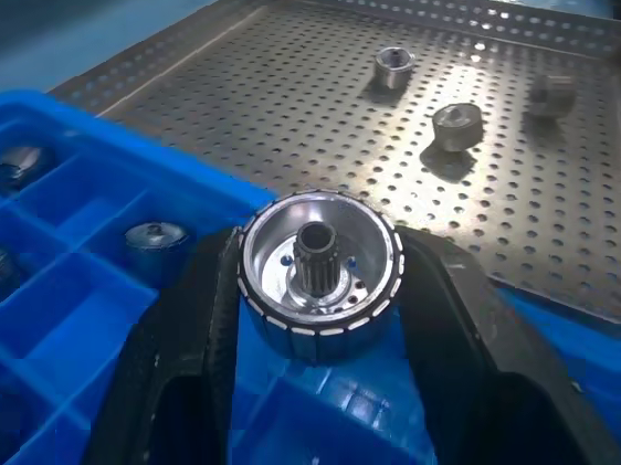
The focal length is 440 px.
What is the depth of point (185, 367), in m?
0.063
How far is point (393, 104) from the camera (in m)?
0.374
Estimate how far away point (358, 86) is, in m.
0.396
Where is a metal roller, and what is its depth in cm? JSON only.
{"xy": [320, 272], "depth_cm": 9.0}
